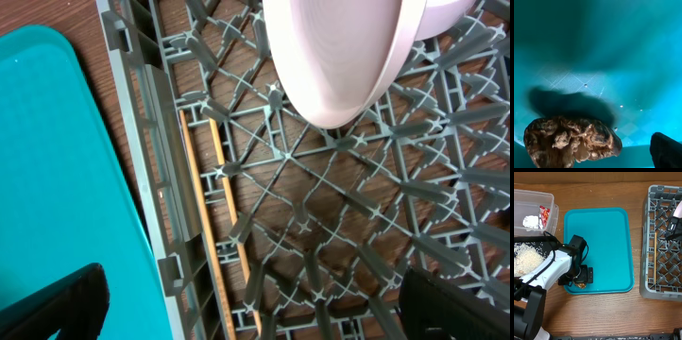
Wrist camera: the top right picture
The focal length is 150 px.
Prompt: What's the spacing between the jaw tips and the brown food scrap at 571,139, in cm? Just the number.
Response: 0.9

